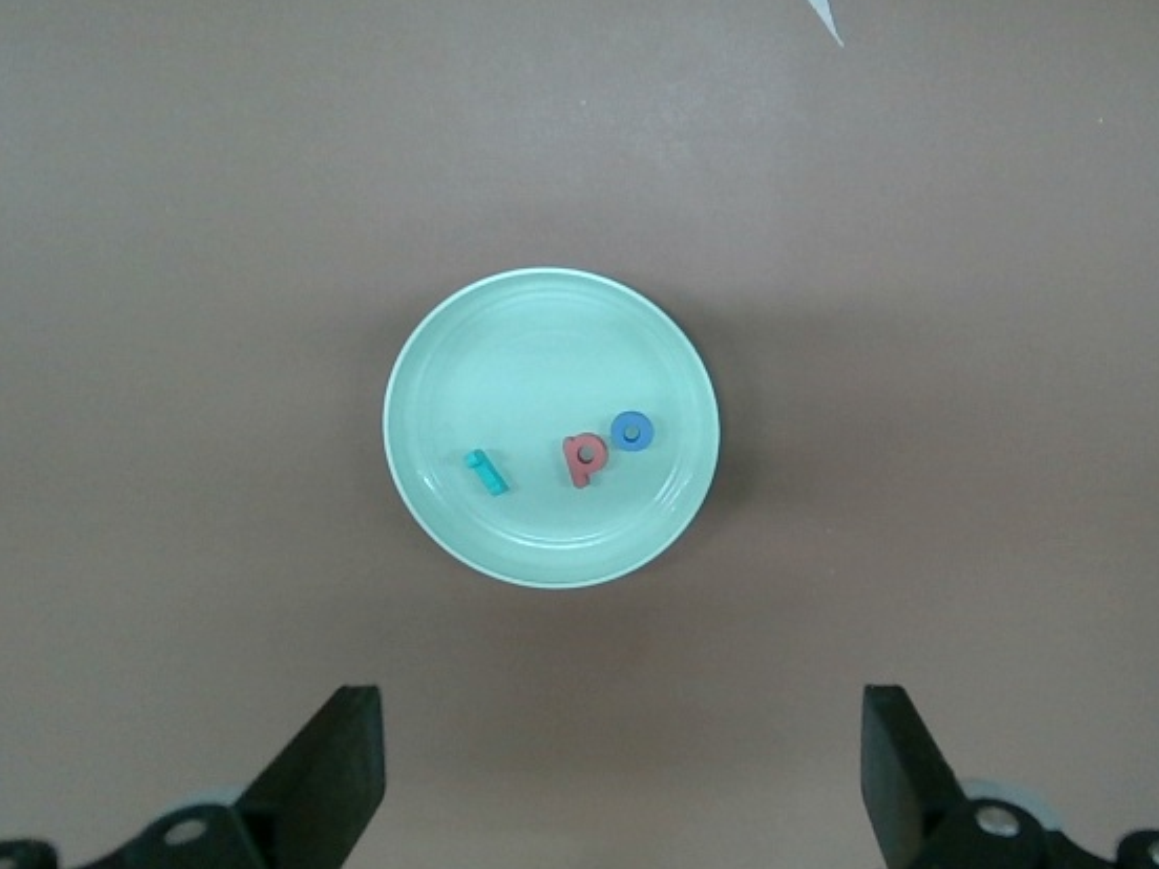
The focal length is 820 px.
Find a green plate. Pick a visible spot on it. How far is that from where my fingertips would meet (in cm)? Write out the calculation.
Where the fingertips would meet: at (625, 702), depth ≈ 16.4 cm
Green plate: at (532, 355), depth ≈ 49.2 cm
Forward = object depth − fingertip depth = 49.2 − 16.4 = 32.8 cm
Right of the fingertips ≈ -7.7 cm
Down from the fingertips ≈ -8.6 cm
Total distance = √(forward² + right² + down²) = √(32.8² + (-7.7)² + (-8.6)²) = 34.8 cm
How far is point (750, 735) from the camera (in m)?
0.56
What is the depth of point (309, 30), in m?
0.45
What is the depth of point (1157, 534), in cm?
53.6
